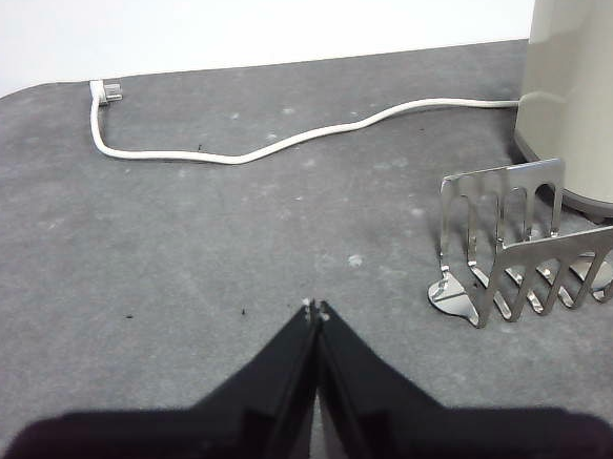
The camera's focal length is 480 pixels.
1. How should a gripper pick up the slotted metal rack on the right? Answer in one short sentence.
Pinch one of its thin upright metal panels near the top edge and lift it straight up.
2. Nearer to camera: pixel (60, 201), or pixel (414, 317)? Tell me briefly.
Going with pixel (414, 317).
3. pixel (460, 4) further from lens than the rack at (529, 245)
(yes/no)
yes
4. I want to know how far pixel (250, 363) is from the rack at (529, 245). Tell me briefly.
My estimate is 17.4 cm.
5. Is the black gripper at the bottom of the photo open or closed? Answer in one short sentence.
The gripper is closed, with its fingertips together.
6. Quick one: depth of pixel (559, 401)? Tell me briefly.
Its depth is about 22.6 cm.
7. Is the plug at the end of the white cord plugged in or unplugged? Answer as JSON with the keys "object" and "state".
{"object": "plug", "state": "unplugged"}
